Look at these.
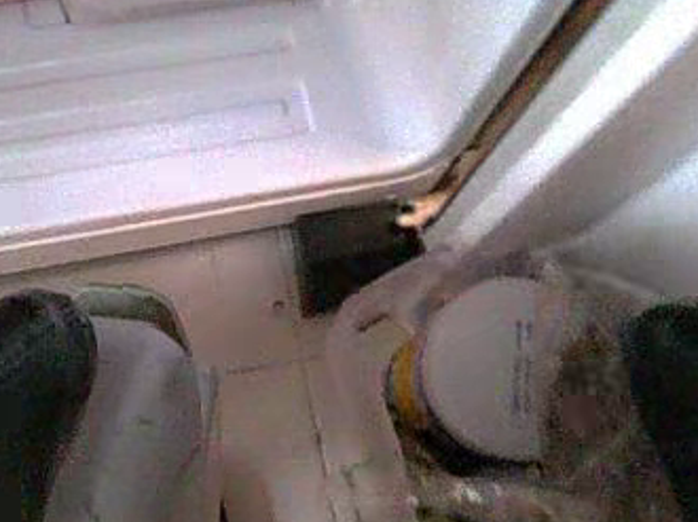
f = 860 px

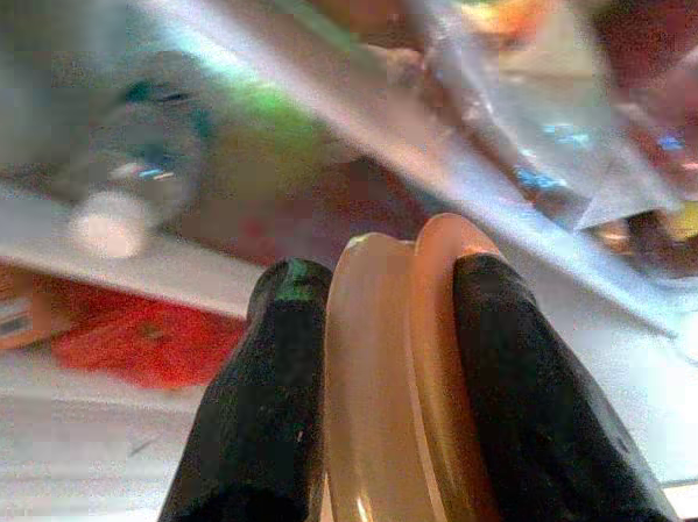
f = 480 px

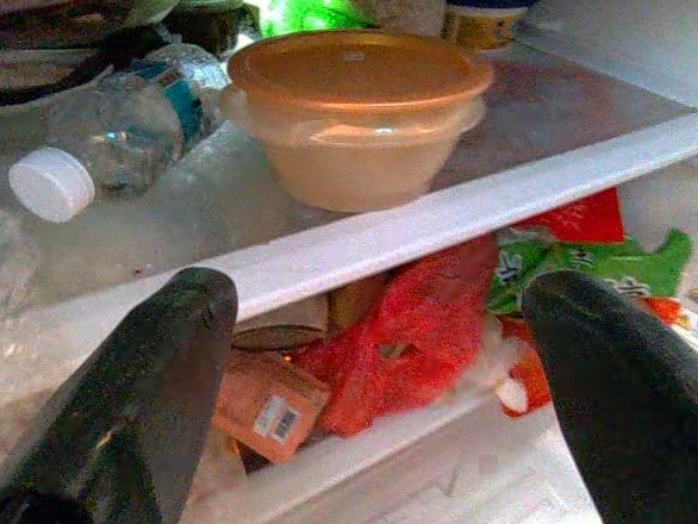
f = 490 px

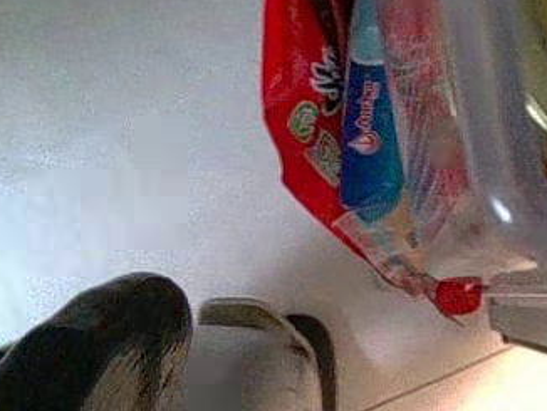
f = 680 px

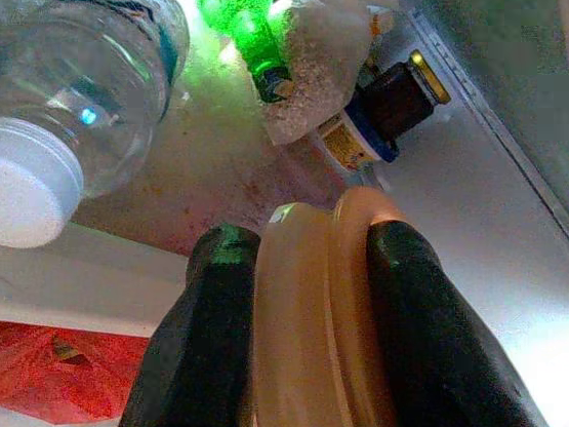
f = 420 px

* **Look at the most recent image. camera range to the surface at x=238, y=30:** 33 cm
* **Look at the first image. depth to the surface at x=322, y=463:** 57 cm
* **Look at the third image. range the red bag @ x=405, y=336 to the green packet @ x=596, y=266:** 16 cm
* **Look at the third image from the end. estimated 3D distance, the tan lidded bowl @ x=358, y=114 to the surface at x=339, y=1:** 25 cm
